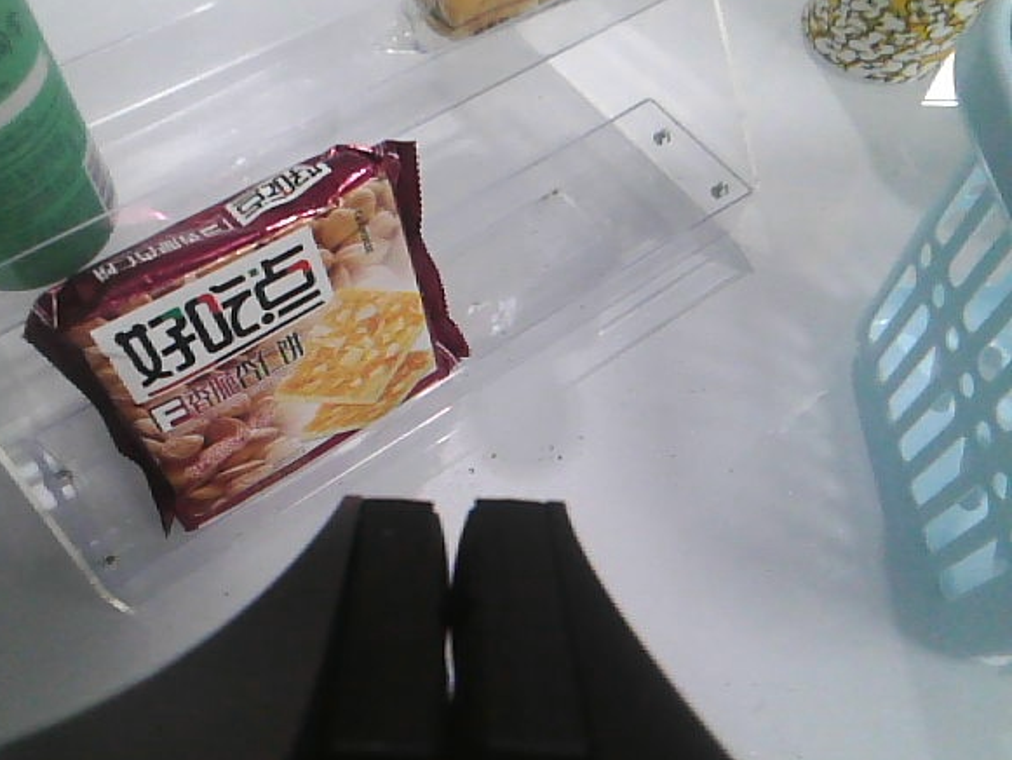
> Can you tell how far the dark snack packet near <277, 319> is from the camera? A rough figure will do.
31 centimetres.
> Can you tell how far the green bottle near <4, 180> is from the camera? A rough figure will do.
26 centimetres.
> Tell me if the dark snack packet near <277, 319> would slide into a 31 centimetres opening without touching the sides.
Yes.
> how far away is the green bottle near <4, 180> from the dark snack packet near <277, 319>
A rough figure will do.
10 centimetres.
